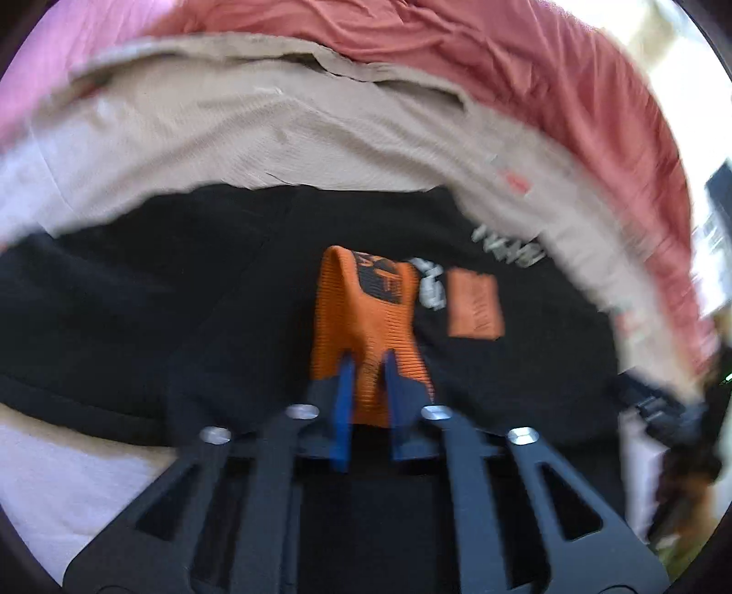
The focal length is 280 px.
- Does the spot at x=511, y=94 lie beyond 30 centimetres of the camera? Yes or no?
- yes
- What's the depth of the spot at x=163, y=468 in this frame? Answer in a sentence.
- The depth is 8 centimetres.
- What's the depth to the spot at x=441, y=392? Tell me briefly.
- Approximately 14 centimetres.
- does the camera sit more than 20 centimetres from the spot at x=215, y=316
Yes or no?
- no
